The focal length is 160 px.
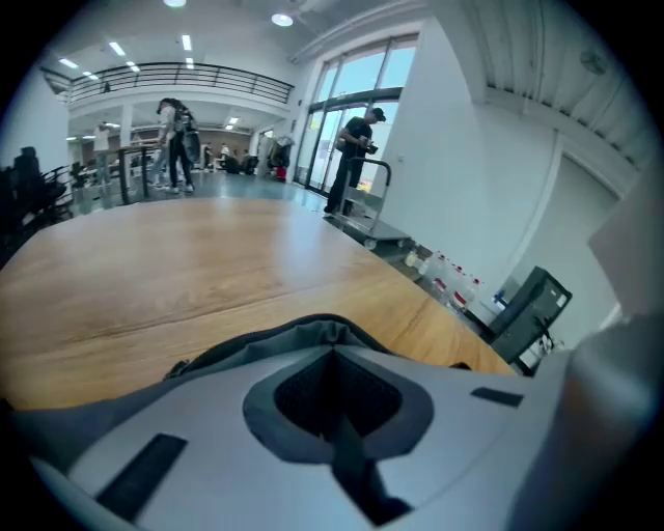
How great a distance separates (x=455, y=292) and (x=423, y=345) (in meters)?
2.06

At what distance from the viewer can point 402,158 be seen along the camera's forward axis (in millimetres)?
1981

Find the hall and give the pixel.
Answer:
[357, 156]

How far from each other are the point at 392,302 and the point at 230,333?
0.751ft

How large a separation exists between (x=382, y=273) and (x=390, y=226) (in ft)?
7.24

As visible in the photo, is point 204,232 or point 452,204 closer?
point 204,232

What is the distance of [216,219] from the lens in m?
0.32

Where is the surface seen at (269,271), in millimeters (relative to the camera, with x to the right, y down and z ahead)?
(-92, 5, 228)

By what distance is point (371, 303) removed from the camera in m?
0.23

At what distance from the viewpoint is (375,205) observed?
1.44 meters

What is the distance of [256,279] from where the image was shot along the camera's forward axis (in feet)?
0.68

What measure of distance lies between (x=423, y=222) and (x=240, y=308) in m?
2.43

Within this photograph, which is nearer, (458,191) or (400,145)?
(458,191)

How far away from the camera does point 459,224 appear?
64.31 inches

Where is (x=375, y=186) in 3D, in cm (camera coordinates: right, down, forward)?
(76.6, -138.5, 240.5)

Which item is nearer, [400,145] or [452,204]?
[452,204]

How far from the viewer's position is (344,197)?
1.68m

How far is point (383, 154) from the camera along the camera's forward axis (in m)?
2.17
